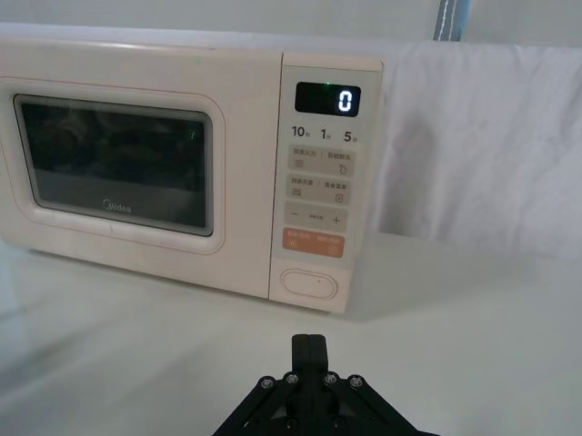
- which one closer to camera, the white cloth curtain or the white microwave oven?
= white microwave oven
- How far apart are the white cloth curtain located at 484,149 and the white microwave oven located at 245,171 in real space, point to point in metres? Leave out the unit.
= 0.452
